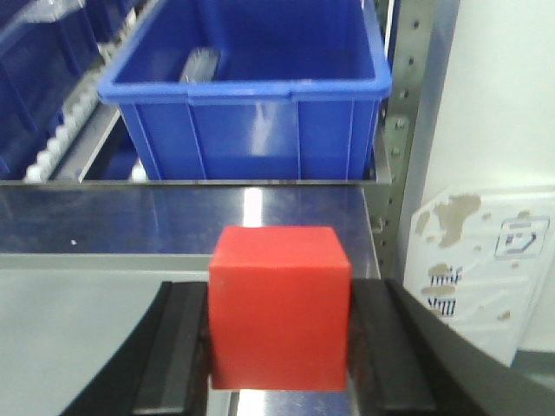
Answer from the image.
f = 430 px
Of the red block seen at (280, 283) and the large blue bin seen at (286, 110), the camera is closer to the red block.
To fit around the red block seen at (280, 283), the fingers should spread 3 cm.
The 3D distance between the large blue bin seen at (286, 110) and the red block seen at (280, 283) comes to 44 cm.
